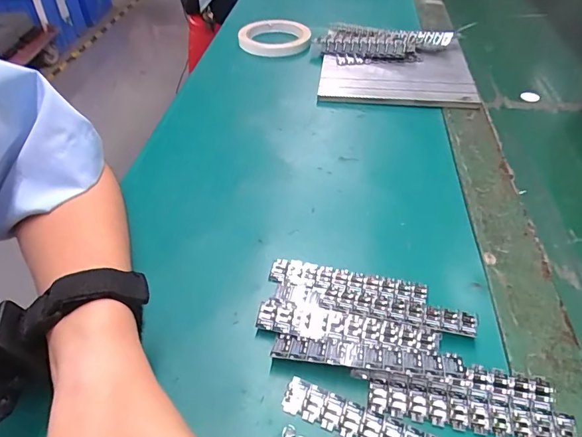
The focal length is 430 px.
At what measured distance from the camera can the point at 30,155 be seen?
26.4 centimetres

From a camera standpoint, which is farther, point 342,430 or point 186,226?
point 186,226

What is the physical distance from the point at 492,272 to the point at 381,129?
0.20 meters

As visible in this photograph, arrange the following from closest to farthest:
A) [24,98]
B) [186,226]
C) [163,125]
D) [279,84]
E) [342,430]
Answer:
[342,430] < [24,98] < [186,226] < [163,125] < [279,84]

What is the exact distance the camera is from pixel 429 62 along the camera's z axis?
1.791 ft

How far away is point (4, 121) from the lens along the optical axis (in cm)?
24.9

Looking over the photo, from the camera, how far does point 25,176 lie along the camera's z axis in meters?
0.27

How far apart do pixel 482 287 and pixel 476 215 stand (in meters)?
0.08

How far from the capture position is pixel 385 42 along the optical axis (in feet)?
1.77

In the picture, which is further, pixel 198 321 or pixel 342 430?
pixel 198 321

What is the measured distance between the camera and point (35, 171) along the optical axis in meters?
0.27

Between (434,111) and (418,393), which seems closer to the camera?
(418,393)

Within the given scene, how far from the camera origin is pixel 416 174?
389mm

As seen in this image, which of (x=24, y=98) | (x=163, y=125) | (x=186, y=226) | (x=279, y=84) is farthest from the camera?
(x=279, y=84)

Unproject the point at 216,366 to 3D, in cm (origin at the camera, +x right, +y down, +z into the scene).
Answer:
(-4.5, 8.9, 25.8)

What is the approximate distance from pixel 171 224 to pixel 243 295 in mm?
89

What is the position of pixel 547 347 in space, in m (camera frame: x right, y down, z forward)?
(0.160, 0.080, 0.266)

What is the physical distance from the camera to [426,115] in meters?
0.47

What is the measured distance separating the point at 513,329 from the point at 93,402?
24.5 cm

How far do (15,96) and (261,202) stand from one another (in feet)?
0.61

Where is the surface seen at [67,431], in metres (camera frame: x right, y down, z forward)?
(-0.088, 0.084, 0.168)

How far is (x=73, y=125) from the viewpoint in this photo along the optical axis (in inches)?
11.05

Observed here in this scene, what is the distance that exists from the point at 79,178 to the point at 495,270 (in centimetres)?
29.5
